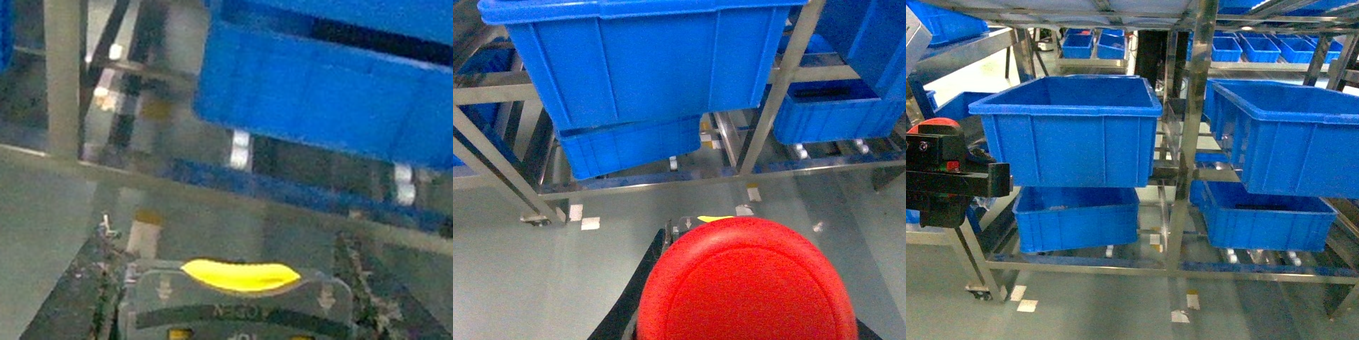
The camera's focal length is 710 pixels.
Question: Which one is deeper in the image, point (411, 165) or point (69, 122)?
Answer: point (411, 165)

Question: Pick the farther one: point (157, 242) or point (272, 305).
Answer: point (157, 242)

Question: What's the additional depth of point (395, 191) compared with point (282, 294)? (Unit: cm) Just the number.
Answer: 87.8

